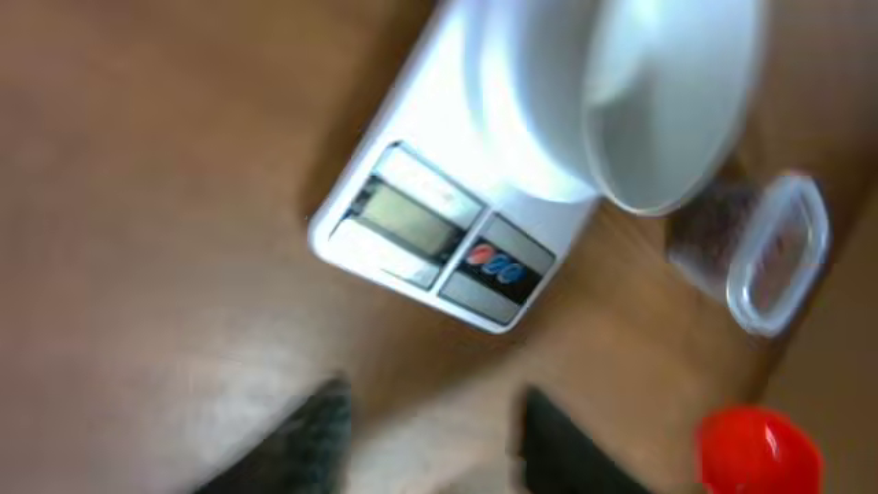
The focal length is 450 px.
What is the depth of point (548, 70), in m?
0.180
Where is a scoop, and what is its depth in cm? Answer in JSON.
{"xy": [755, 450], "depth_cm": 23.9}
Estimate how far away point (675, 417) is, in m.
0.551
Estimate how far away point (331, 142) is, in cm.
20.0
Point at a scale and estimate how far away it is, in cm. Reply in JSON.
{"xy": [453, 206], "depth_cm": 22.4}
